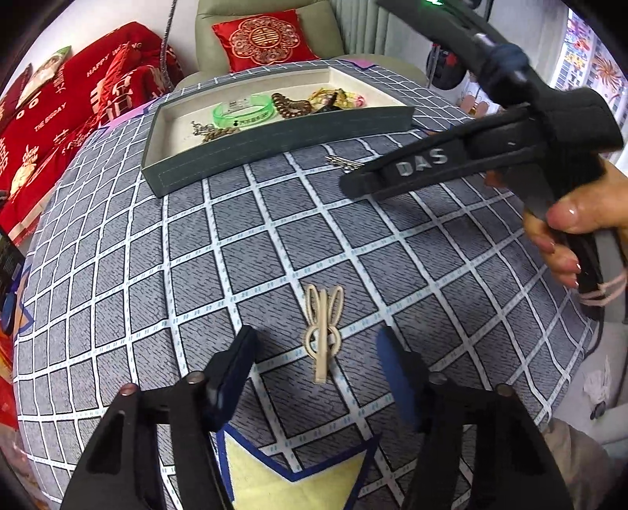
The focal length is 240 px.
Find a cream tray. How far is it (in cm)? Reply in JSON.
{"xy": [175, 160], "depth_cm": 15.9}
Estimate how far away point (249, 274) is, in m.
0.14
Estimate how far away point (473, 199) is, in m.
0.19
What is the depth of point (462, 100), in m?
1.56
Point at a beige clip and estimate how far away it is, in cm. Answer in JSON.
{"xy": [321, 316], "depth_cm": 12.9}
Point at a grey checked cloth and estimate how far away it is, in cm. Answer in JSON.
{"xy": [140, 285], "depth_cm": 13.6}
